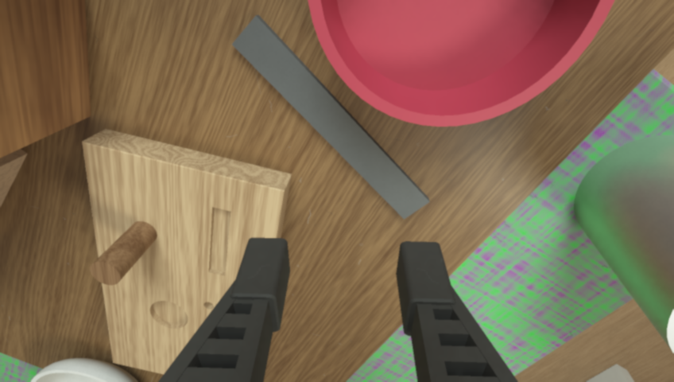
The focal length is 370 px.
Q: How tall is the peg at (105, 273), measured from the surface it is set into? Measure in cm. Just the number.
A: 3.2
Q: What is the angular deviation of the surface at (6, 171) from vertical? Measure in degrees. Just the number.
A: 0
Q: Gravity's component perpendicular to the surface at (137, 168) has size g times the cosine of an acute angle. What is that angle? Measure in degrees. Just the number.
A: 0
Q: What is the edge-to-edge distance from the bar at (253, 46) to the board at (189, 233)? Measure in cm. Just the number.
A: 2.7
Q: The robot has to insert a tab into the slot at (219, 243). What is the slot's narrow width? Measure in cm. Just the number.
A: 0.9
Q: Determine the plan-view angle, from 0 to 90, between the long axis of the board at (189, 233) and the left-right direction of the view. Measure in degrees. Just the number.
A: 78
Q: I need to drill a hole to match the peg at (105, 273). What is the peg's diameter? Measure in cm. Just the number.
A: 1.4
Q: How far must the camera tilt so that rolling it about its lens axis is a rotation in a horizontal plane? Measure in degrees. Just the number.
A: 30
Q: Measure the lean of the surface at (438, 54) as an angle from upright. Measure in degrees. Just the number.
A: 90
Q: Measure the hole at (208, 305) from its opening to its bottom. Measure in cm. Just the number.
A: 0.3
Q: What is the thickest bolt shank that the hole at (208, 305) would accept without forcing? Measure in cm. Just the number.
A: 0.6
